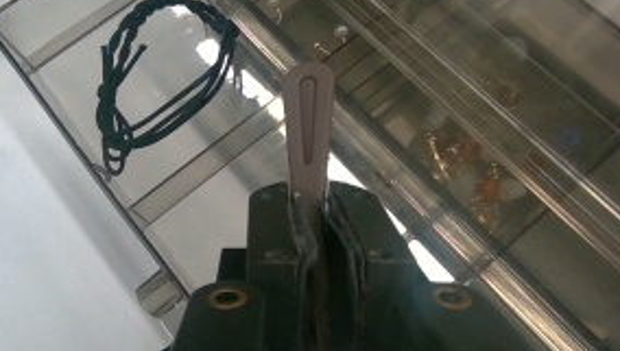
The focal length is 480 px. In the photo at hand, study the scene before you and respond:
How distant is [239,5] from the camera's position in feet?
0.586

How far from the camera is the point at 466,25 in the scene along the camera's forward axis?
0.258 meters

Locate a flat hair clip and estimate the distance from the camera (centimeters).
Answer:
[306, 131], 9.7 centimeters

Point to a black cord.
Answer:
[160, 66]

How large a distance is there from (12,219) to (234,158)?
0.108m

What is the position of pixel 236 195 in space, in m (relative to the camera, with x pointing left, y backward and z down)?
(0.034, -0.220, 0.009)

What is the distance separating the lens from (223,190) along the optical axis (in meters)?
0.220

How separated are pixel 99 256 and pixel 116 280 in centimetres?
1.4

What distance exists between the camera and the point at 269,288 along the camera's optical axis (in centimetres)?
7.5

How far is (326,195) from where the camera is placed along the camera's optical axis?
0.332 feet

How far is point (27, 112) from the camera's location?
0.755 ft

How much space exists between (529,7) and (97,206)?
0.243 meters

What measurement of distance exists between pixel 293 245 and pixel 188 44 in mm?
197

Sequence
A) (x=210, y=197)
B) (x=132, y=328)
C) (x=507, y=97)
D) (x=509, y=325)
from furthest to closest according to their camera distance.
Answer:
(x=507, y=97) > (x=210, y=197) > (x=132, y=328) > (x=509, y=325)

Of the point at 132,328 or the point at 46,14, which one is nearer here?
the point at 132,328

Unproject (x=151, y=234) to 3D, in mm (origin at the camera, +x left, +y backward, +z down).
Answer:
(72, -211, 27)

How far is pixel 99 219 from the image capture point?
0.696 feet

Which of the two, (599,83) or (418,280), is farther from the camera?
(599,83)

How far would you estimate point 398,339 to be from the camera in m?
0.077
